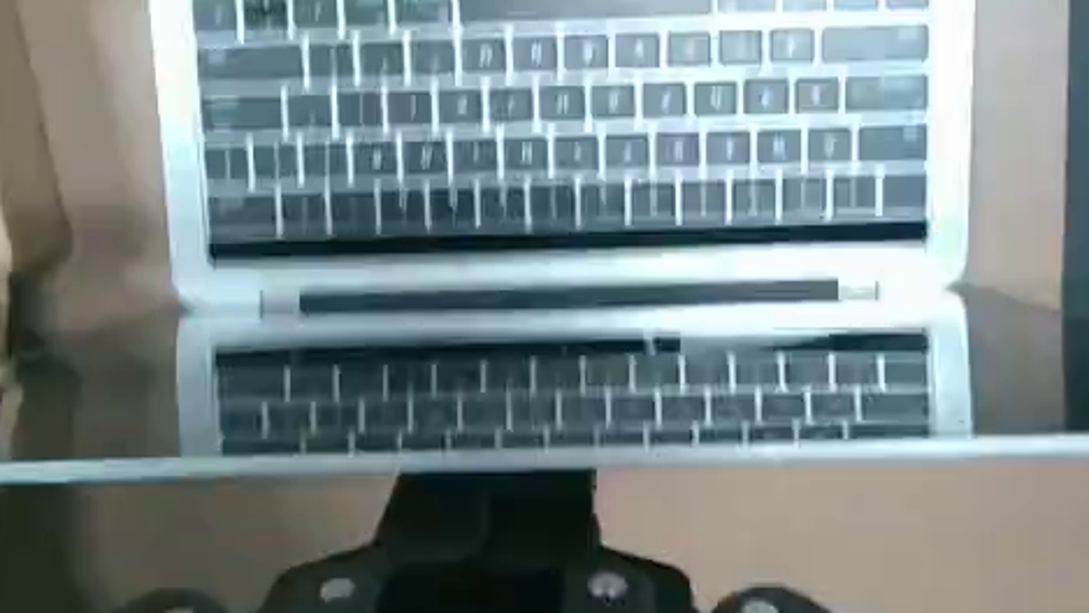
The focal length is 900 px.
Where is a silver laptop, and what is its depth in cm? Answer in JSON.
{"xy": [563, 22], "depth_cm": 33.3}
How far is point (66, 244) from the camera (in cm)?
34.8
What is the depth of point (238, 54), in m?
0.336
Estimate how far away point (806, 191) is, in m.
0.340
